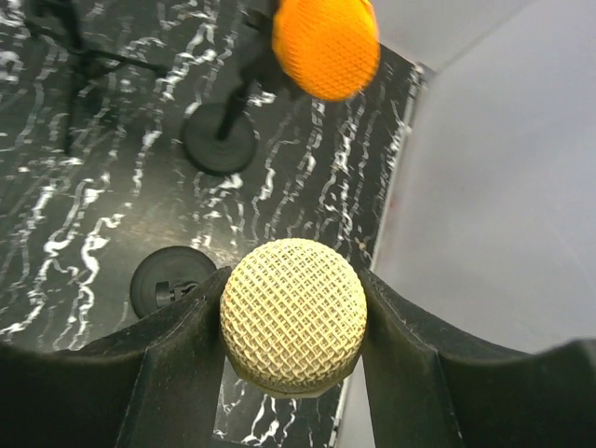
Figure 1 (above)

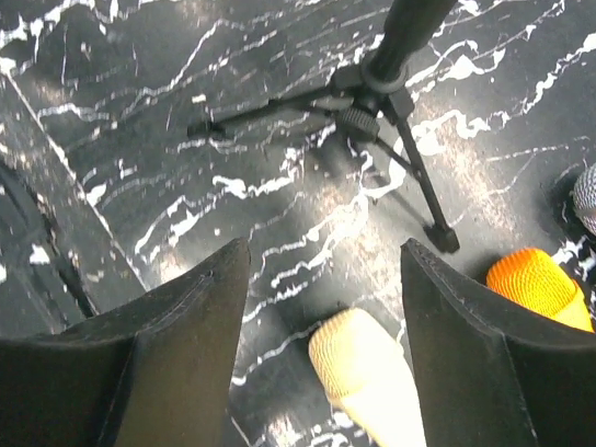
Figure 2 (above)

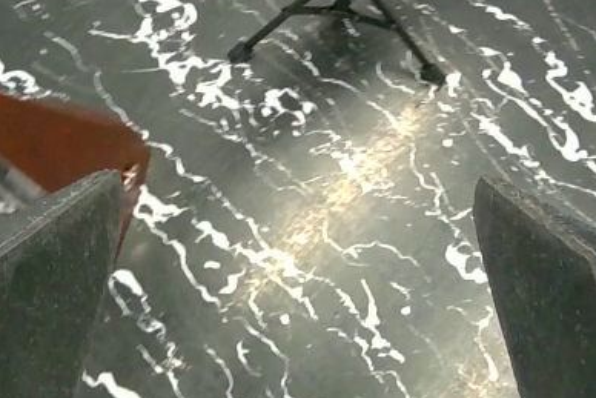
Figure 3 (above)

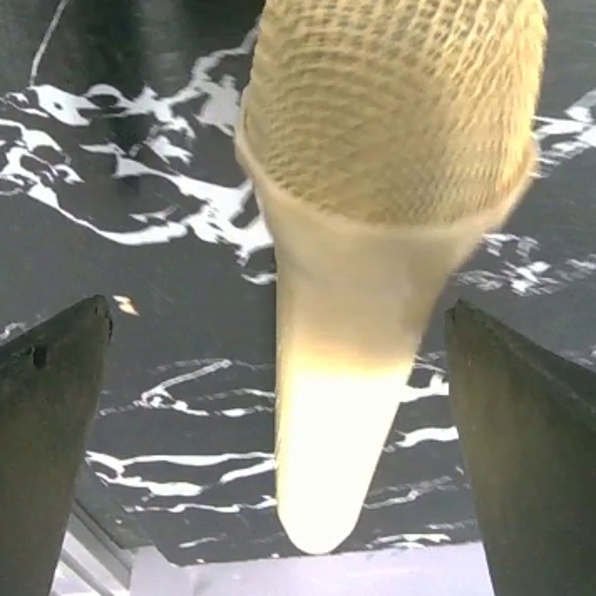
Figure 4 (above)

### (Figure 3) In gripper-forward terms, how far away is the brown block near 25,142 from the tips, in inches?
Close to 4.7 inches.

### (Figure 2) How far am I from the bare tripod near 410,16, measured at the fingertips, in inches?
The gap is 3.4 inches.

